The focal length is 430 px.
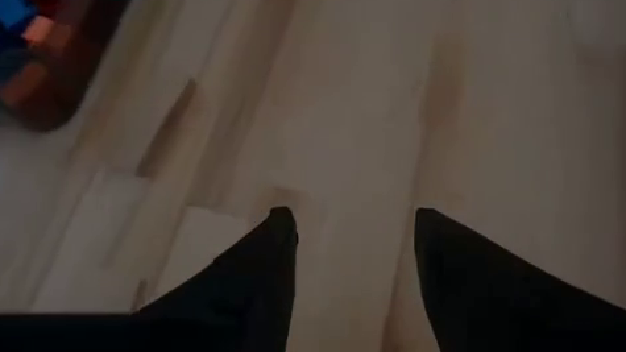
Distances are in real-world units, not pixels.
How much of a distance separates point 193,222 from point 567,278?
8.81 inches

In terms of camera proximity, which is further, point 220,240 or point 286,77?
point 286,77

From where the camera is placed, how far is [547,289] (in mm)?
65

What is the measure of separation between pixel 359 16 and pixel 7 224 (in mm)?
280

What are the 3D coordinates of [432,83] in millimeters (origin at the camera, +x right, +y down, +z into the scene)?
(82, -63, 288)

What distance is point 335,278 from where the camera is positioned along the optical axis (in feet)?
0.826

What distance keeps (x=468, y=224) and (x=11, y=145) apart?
1.027 ft

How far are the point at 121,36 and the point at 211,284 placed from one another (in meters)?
0.315

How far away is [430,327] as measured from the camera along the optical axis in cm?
23.8

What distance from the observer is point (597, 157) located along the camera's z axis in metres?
0.262

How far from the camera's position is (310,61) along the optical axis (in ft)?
0.994

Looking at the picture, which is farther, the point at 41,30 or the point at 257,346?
the point at 41,30

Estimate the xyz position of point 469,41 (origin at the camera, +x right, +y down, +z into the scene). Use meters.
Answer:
(0.112, -0.096, 0.297)

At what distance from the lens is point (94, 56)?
12.29 inches

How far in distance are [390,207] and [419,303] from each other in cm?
5.8

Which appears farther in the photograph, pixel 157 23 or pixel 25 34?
pixel 157 23

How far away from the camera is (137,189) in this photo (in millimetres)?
281

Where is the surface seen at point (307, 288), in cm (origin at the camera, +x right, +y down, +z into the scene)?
(-0.3, 6.5, 25.1)

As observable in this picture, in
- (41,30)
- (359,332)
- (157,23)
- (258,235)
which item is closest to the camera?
(258,235)

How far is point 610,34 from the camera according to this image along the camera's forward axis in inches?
11.41

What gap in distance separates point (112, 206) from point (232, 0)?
0.580 feet

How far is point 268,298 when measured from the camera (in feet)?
0.235

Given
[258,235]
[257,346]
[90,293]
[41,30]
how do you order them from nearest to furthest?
[257,346], [258,235], [90,293], [41,30]
